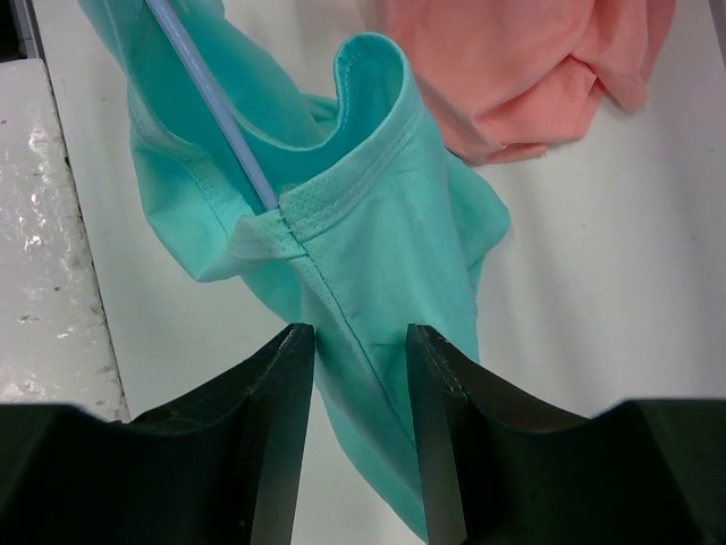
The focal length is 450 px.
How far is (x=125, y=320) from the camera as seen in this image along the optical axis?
407 millimetres

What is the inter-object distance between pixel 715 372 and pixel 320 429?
432 millimetres

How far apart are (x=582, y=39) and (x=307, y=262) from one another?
466mm

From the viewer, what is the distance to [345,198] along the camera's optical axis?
0.132m

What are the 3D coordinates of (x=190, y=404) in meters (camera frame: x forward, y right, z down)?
(0.079, -0.030, 0.024)

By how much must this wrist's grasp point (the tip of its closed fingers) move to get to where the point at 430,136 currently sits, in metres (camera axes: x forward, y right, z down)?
(0.010, 0.025, -0.068)

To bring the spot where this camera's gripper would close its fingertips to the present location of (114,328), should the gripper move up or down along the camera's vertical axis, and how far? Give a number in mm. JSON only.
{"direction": "down", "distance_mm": 32}

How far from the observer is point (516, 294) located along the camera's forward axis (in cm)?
45.7

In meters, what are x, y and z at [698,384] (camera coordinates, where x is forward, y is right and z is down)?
(0.480, 0.369, 0.123)

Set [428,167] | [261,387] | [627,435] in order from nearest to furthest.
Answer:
[627,435]
[261,387]
[428,167]

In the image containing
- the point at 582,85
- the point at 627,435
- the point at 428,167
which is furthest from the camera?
the point at 582,85

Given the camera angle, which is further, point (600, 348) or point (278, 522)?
point (600, 348)

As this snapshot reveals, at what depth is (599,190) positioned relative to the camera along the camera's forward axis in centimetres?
47.4

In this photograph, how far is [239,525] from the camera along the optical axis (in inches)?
2.64

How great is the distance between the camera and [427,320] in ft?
0.496

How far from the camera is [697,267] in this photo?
48.6cm

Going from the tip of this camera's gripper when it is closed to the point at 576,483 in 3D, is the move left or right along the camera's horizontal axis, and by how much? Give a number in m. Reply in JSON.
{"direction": "right", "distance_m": 0.020}

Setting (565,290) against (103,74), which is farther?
(565,290)

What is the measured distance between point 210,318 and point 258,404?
35.9cm

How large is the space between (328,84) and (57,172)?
26.6cm

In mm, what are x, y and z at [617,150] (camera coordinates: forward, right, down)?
(480, 280, -130)

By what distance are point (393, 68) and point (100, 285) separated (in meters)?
0.353

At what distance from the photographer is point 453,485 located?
0.250 ft

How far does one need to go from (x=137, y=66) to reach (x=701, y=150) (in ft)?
1.902

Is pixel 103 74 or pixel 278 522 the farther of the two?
pixel 103 74

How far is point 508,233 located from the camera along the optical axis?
0.459 meters

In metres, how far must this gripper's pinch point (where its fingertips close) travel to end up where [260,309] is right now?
0.289
